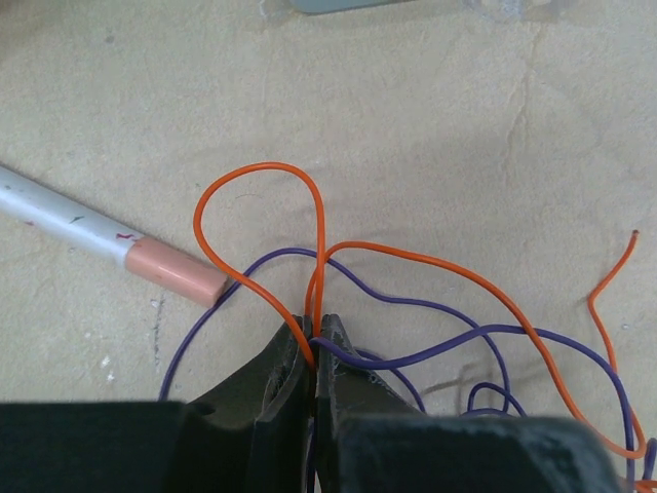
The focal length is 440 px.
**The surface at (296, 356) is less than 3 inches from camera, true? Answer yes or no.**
No.

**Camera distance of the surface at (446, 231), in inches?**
I'd estimate 6.3 inches.

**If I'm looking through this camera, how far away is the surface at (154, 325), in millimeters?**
149 millimeters, roughly.

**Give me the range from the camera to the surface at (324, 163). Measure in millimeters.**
156 millimeters or so.

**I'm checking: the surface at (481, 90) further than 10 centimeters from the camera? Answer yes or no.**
Yes.

